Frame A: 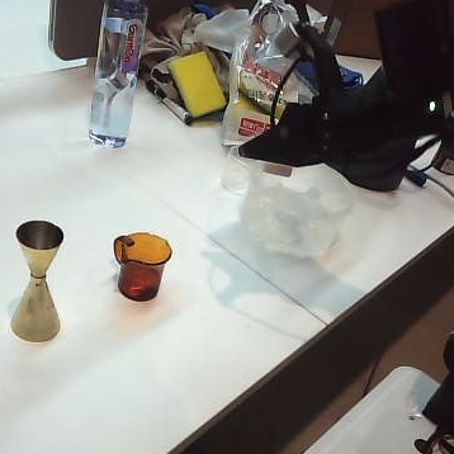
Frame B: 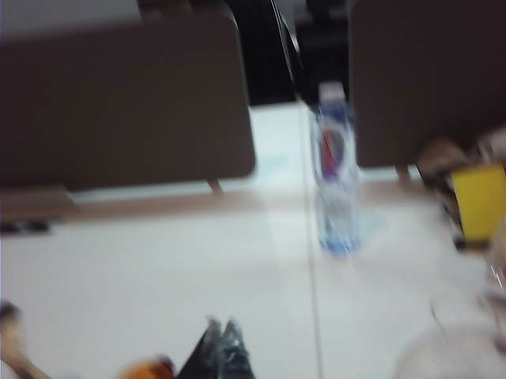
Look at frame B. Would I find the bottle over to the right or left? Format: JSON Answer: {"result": "right"}
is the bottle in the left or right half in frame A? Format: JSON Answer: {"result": "left"}
